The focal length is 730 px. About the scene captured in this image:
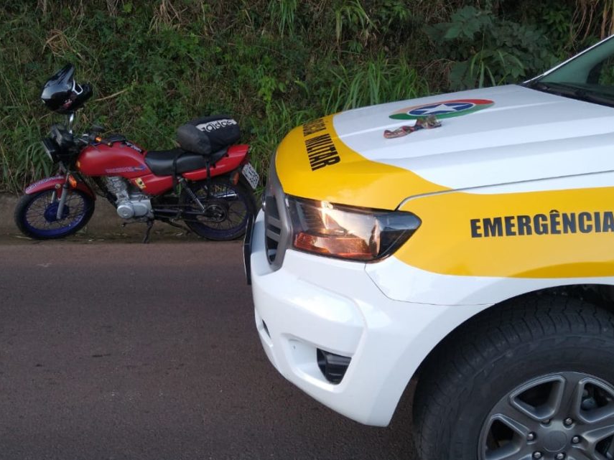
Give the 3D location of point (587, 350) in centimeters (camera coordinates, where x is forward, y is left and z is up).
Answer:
(241, -93, -40)

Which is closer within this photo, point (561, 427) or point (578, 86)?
point (561, 427)

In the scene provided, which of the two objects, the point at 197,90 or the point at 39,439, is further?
the point at 197,90

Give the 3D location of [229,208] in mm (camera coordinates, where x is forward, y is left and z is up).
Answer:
(6109, 642, 179)

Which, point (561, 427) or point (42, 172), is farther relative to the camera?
point (42, 172)

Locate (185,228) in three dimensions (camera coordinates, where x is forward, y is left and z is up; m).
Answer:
(6.39, 1.05, 0.01)

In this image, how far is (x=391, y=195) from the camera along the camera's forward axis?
2.43 meters

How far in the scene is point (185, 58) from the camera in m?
7.78

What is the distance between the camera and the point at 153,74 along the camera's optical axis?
25.2 feet

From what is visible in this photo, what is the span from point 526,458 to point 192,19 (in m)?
6.62

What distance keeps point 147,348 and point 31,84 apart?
453 cm

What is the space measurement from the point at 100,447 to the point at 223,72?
5263mm

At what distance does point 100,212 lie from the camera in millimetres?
6760

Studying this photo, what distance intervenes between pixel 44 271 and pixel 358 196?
11.9ft

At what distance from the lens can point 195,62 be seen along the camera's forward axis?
771 cm

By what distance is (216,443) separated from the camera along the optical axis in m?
3.25

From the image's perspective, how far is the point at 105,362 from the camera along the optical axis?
4.00 meters

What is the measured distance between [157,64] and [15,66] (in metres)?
1.48

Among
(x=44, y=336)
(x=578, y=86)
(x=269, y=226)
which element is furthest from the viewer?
(x=44, y=336)

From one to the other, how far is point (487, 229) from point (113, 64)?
630 cm

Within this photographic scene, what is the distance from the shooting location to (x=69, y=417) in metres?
3.47

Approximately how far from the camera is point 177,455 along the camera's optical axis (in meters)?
3.17

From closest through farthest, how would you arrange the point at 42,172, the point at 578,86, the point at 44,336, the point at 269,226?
the point at 269,226, the point at 578,86, the point at 44,336, the point at 42,172
